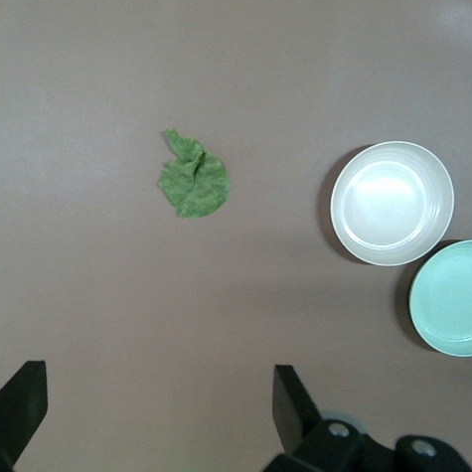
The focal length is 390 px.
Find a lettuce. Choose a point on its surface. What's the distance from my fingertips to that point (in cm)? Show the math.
Where the fingertips would meet: at (160, 383), depth ≈ 16.4 cm
Lettuce: at (194, 181), depth ≈ 61.8 cm
Forward = object depth − fingertip depth = 61.8 − 16.4 = 45.4 cm
Right of the fingertips ≈ 2.5 cm
Down from the fingertips ≈ -15.3 cm
Distance = √(forward² + right² + down²) = √(45.4² + 2.5² + (-15.3)²) = 48.0 cm
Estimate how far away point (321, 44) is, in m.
0.600
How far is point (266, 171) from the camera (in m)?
0.624
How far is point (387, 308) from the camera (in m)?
0.655
